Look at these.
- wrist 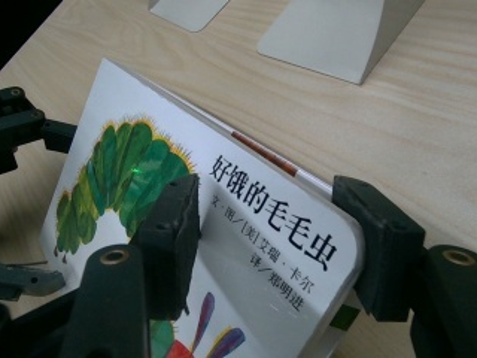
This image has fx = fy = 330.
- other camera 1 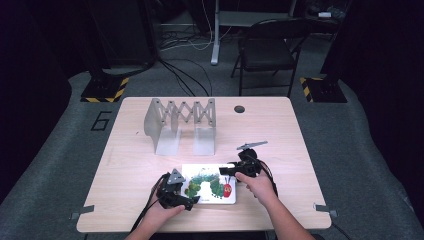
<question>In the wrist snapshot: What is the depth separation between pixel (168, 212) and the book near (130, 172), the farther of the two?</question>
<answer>0.083m.</answer>
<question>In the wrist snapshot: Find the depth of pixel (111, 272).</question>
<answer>0.061m.</answer>
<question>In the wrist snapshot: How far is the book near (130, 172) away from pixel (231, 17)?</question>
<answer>0.161m.</answer>
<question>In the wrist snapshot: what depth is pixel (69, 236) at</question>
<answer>0.195m.</answer>
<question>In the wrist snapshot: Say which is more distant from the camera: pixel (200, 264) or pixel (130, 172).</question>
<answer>Pixel (130, 172).</answer>
